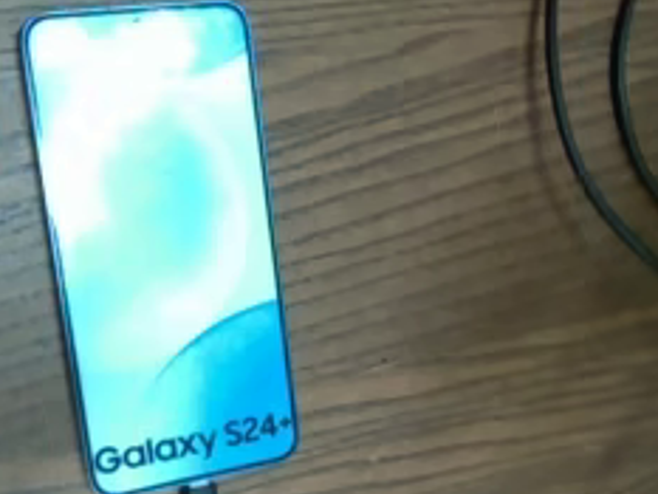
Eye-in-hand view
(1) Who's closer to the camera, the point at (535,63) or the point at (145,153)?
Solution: point at (145,153)
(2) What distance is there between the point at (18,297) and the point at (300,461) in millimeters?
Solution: 118
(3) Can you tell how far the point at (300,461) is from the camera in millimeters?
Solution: 333
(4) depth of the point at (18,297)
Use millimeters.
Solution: 288
